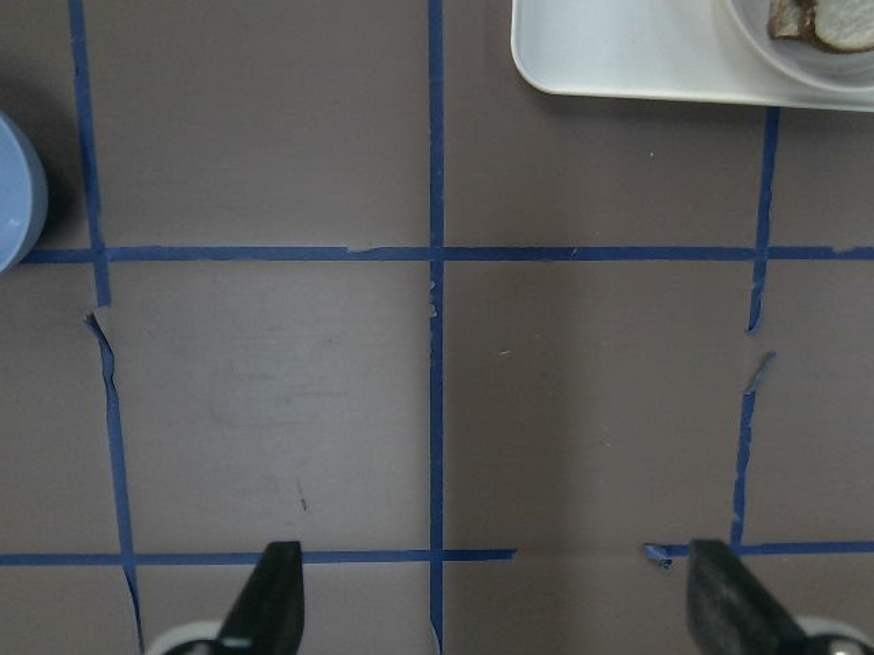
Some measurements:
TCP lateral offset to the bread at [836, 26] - right by 24 centimeters
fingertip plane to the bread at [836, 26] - 28 centimeters
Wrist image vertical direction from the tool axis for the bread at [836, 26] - up
